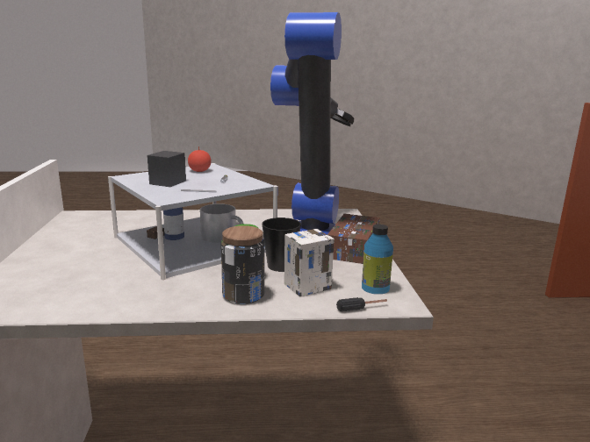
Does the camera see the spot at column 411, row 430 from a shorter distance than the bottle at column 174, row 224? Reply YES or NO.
NO
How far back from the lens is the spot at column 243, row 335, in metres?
2.33 m
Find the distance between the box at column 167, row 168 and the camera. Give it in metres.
1.13 m
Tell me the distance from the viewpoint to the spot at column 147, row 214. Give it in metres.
1.47 m
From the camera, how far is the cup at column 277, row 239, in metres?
1.07 m
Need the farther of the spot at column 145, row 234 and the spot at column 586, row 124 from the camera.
The spot at column 586, row 124
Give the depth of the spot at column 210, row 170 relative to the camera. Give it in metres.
1.32 m
